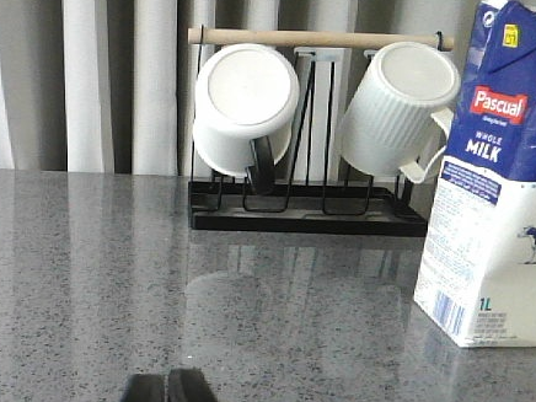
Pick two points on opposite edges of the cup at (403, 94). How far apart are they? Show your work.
Real span ≈ 11.5 cm
Endpoints: (383, 175), (416, 43)
Span in the image = √((416 − 383)² + (175 − 43)²) = 136 px
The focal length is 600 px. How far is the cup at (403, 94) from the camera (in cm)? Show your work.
Distance = focal length × real span ÷ span in the image = 600 × 11.5 ÷ 136 = 50.7 cm
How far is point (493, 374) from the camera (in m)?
0.352
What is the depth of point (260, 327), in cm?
39.4
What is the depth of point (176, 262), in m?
0.494
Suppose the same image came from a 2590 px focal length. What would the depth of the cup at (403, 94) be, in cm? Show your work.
Distance = focal length × real span ÷ span in the image = 2590 × 11.5 ÷ 136 = 219.0 cm
